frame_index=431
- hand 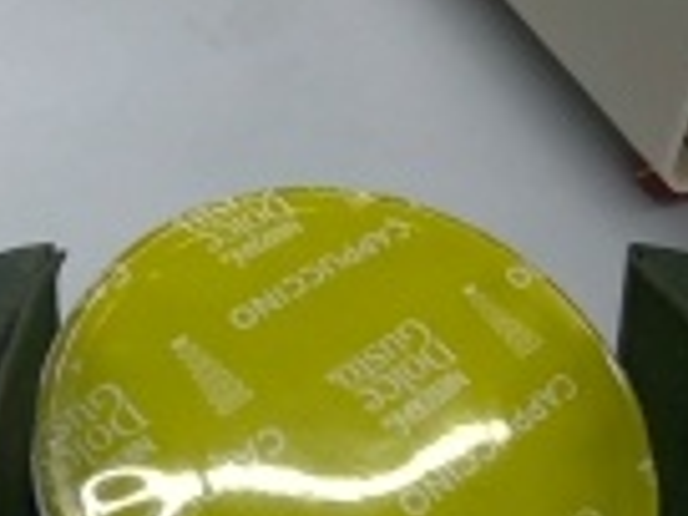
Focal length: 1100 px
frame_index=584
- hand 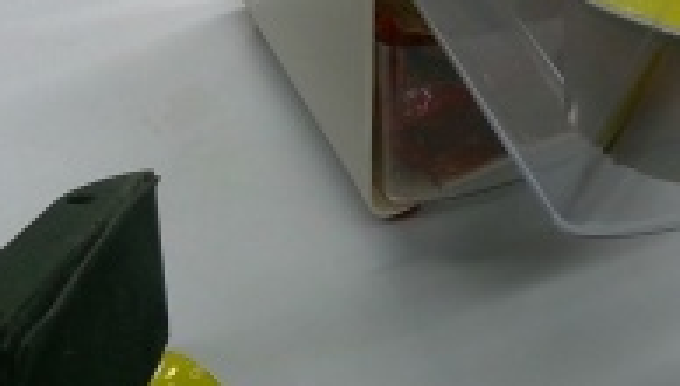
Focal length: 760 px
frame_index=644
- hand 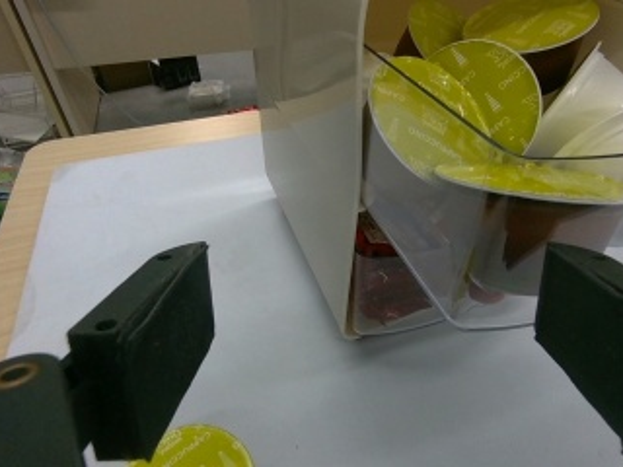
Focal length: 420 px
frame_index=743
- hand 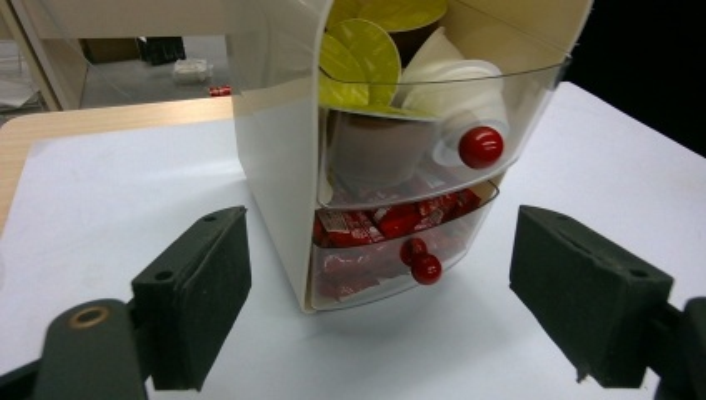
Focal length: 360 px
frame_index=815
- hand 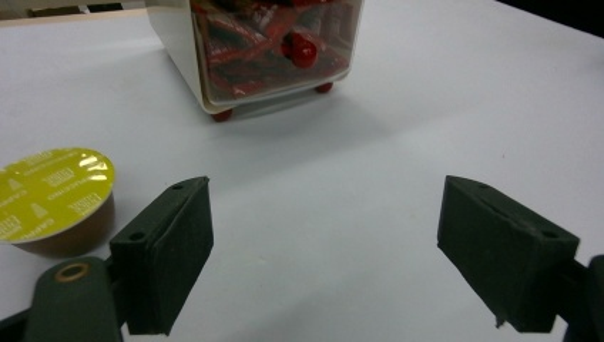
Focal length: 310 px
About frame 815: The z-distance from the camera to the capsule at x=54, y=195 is 0.128 metres.
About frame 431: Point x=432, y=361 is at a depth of 0.096 metres.
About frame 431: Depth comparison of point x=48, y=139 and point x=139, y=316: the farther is point x=48, y=139.
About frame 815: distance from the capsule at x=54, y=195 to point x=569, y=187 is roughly 0.296 metres
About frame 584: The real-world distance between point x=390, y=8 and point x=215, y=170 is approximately 0.113 metres.
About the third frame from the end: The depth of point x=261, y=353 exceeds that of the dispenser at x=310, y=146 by 0.042 metres.
